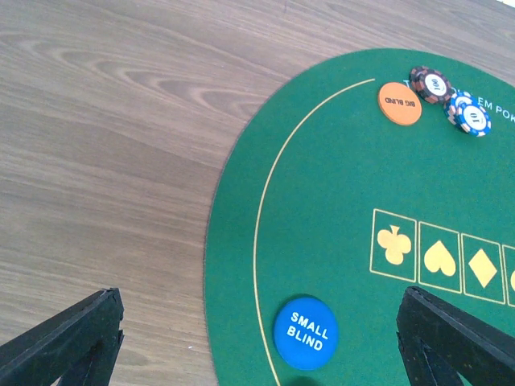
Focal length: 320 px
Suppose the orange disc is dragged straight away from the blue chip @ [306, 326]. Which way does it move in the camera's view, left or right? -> right
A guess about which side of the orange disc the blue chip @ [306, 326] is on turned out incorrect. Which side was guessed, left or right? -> right
